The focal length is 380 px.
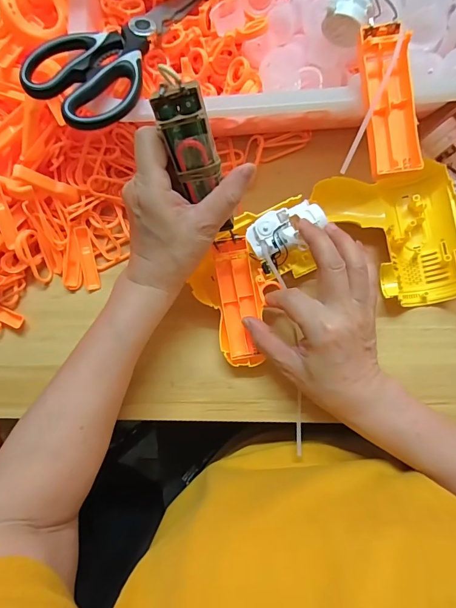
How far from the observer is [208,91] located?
35.7cm

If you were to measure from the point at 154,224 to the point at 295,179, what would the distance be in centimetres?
18.2

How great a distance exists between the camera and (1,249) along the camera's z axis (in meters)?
0.361

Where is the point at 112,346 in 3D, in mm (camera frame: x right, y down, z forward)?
(-89, 33, 285)

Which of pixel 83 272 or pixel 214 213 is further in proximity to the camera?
pixel 83 272

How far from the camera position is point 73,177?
37.7 cm

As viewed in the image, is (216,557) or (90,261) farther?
(90,261)

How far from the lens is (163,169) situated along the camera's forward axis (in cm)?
27.3

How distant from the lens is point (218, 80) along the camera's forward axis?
370 millimetres

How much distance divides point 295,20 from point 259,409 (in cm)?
35.1

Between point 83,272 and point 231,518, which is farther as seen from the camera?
point 83,272

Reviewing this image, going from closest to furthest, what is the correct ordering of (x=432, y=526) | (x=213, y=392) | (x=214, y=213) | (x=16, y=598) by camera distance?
(x=16, y=598) → (x=432, y=526) → (x=214, y=213) → (x=213, y=392)

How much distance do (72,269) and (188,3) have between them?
27.1 centimetres

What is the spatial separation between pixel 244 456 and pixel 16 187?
0.335 meters

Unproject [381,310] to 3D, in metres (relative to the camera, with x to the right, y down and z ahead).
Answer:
(0.147, 0.007, 0.365)

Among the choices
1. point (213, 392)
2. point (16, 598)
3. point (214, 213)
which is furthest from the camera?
point (213, 392)

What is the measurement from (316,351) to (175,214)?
148 millimetres

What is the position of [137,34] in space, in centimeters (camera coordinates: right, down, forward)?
(-7.6, -22.6, 32.6)

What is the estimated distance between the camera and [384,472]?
0.992 feet

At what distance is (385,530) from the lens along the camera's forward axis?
22.3 cm

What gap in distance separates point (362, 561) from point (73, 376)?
22.3 cm

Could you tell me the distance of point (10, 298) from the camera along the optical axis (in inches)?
15.03

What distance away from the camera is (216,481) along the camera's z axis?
0.311 metres
